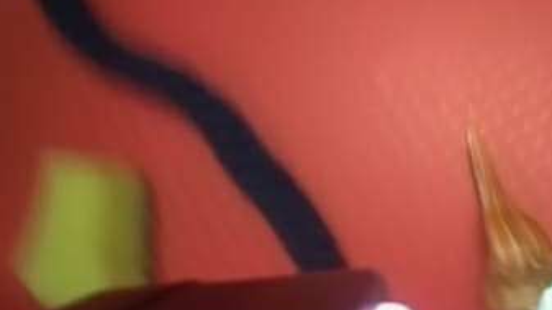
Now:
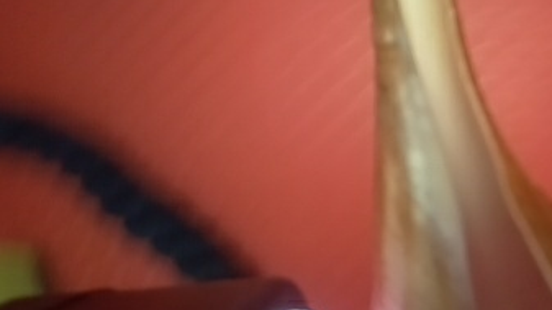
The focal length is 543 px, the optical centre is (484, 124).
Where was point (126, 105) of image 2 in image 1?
[230, 45]
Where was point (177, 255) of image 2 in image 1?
[246, 179]
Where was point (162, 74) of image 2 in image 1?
[266, 24]
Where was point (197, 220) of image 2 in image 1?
[270, 153]
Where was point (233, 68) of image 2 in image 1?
[327, 30]
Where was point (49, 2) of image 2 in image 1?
out of view
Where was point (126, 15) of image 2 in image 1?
out of view
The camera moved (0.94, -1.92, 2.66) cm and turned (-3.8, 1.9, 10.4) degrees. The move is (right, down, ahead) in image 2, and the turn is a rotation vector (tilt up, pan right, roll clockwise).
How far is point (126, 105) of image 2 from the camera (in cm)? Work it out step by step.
Same point in image 1: (230, 45)
Lens distortion: too large to triangulate
Depth by eye ≈ 17.9 cm
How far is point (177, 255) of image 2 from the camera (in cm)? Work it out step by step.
Same point in image 1: (246, 179)
Lens distortion: too large to triangulate
Depth by eye ≈ 17.7 cm
